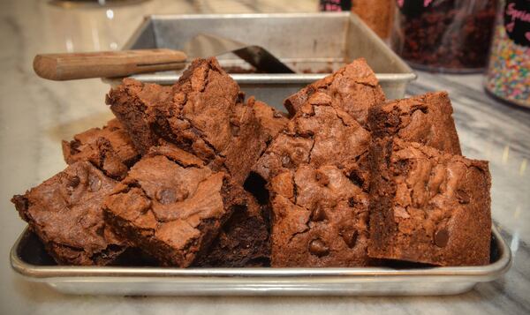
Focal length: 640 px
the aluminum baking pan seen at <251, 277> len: 30.2 cm
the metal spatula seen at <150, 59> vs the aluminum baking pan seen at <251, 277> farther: the metal spatula
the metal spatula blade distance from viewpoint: 64.7 cm
